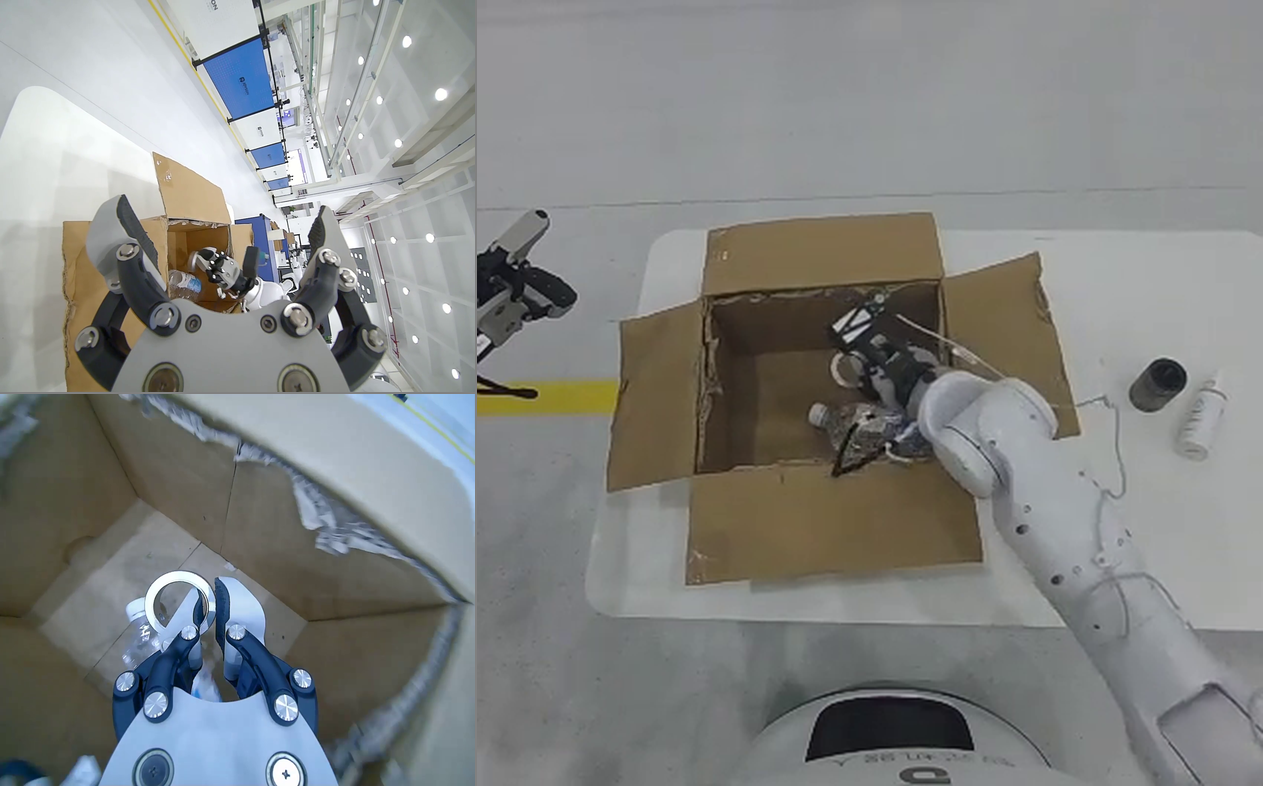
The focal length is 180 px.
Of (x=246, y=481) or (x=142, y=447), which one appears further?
(x=142, y=447)

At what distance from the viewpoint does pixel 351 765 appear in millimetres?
83

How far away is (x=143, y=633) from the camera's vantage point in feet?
0.640

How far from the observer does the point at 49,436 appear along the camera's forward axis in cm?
12.1

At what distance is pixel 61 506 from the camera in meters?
0.163

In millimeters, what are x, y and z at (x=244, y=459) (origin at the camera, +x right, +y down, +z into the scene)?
(10, -71, 98)

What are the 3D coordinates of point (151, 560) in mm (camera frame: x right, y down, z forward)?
(-100, -33, 239)

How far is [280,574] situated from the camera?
0.177 m

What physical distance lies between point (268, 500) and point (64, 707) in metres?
0.247

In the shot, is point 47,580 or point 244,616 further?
point 47,580

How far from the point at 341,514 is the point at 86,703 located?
0.279m

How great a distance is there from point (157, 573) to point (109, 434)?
0.148 m

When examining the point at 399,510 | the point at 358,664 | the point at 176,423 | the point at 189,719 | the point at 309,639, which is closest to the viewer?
the point at 189,719

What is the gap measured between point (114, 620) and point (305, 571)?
22.1 cm

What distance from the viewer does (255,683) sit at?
7.3 cm

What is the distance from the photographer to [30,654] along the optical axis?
171 mm

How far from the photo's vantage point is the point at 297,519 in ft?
0.356

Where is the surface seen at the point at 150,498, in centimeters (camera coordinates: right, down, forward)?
(-9.9, -11.2, 23.1)

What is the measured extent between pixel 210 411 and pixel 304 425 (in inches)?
2.02

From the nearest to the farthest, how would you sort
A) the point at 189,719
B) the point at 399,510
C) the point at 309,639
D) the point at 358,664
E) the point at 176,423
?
the point at 189,719
the point at 399,510
the point at 176,423
the point at 358,664
the point at 309,639

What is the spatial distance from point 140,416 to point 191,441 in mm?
46

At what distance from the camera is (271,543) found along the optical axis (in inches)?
5.68

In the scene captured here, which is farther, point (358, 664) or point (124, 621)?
point (124, 621)
